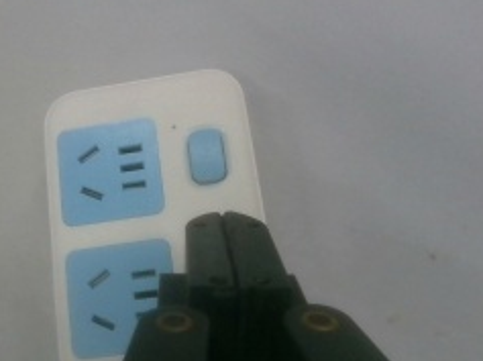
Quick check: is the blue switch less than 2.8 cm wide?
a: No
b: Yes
b
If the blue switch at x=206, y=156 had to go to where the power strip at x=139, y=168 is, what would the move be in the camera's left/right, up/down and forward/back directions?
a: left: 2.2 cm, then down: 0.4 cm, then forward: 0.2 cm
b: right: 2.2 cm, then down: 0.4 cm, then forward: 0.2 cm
a
